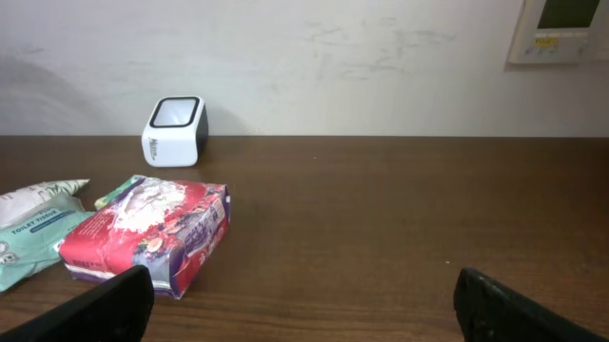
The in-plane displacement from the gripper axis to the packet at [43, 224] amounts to 27.7 cm left and 11.7 cm down.
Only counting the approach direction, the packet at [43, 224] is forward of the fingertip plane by 19.8 cm.
